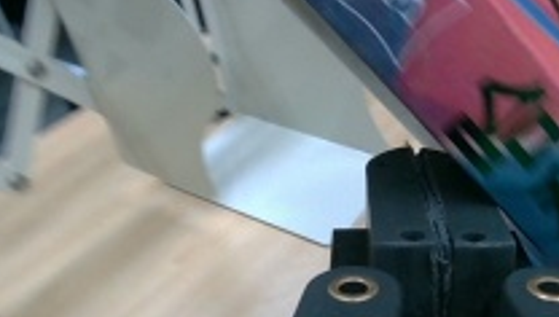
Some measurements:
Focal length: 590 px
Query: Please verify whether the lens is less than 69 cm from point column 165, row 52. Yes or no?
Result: Yes.
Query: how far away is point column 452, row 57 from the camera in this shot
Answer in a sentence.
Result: In camera coordinates, point column 452, row 57 has a depth of 10.5 cm.
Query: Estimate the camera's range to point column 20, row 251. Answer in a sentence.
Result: Measured from the camera, point column 20, row 251 is 36.6 cm away.
